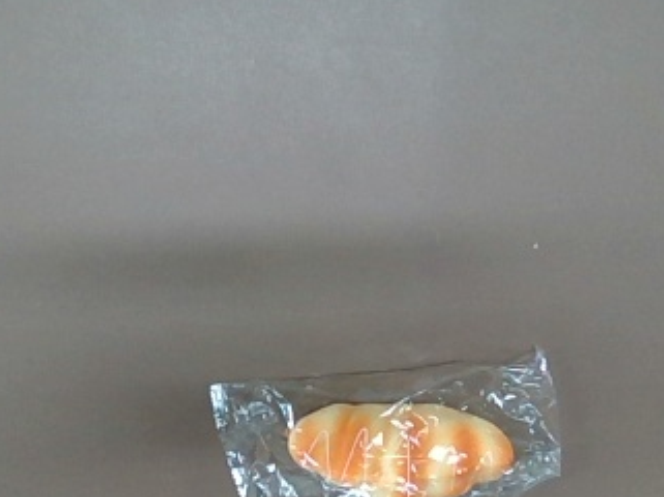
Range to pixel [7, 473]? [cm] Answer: 48.4 centimeters
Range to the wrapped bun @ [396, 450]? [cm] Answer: 45.9 centimeters
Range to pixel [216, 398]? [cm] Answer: 48.3 centimeters
